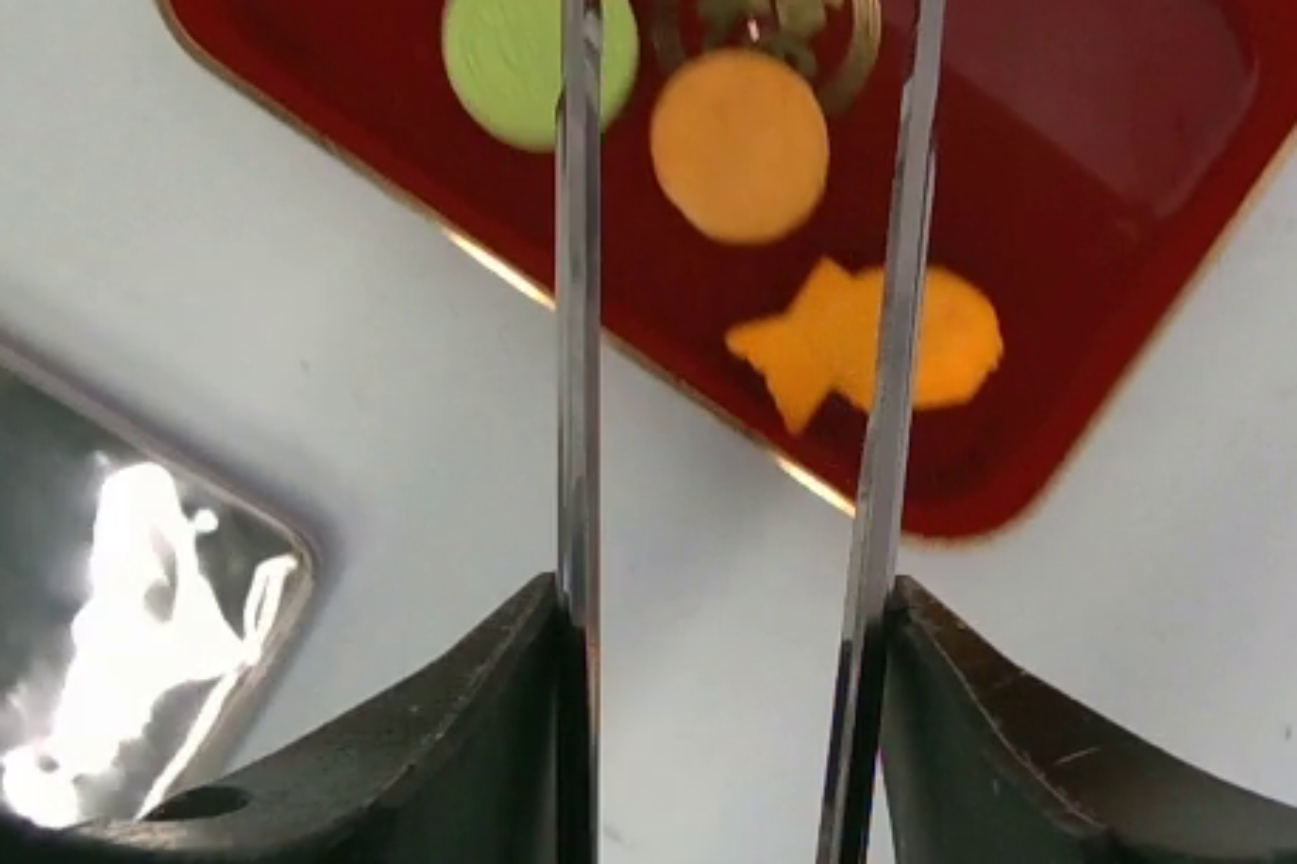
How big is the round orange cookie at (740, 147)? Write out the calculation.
True span ~ 4.5 cm
Edge pixels: (740, 49), (740, 245)
Apparent span = 245 - 49 = 196 px
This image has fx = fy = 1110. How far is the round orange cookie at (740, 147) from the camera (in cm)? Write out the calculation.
Distance from the camera = focal length * true span / apparent span = 1110 * 4.5 / 196 = 25.5 cm
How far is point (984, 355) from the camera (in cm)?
26.0
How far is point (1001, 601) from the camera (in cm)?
28.9
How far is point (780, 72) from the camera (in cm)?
25.6
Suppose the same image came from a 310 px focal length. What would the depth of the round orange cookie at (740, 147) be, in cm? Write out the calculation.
Distance from the camera = focal length * true span / apparent span = 310 * 4.5 / 196 = 7.1 cm
